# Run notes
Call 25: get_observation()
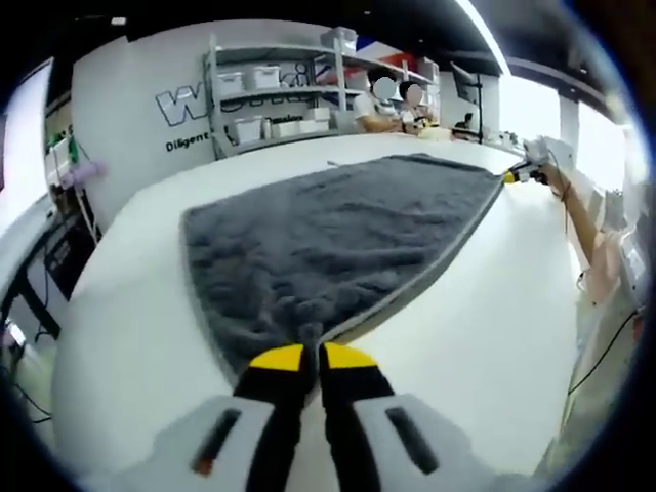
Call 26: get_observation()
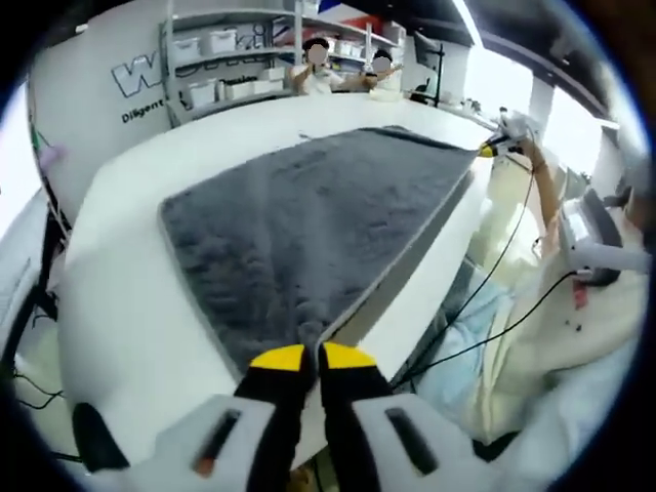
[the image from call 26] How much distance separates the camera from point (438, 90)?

59.7in

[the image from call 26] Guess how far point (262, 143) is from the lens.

17.5in

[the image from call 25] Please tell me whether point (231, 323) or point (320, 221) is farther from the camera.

point (320, 221)

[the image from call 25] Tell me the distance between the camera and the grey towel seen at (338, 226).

9.2in

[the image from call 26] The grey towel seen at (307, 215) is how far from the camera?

9.0in

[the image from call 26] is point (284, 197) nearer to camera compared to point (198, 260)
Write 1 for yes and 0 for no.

0

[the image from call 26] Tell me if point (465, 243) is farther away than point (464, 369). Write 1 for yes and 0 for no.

0

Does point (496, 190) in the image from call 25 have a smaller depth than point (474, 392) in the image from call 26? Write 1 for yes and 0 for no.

0

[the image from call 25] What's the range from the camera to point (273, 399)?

2.4in

